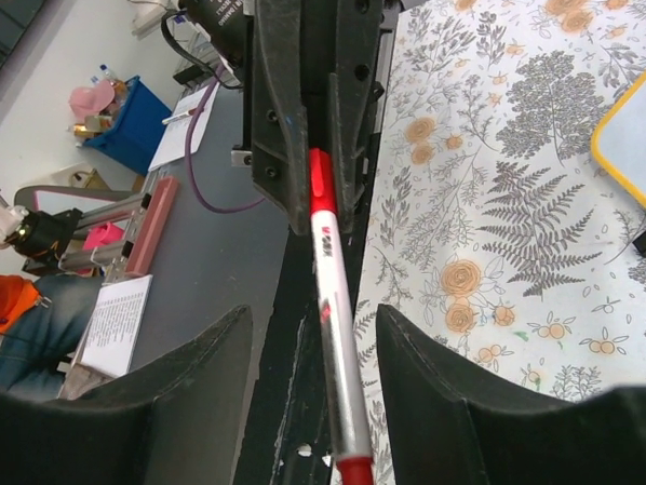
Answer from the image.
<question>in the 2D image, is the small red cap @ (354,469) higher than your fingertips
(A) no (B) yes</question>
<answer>(A) no</answer>
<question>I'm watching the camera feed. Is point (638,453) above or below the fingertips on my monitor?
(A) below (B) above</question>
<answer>(A) below</answer>
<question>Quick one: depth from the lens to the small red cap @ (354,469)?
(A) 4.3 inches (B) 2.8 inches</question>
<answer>(A) 4.3 inches</answer>
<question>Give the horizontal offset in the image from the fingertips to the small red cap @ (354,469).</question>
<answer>Right: 0.4 inches</answer>
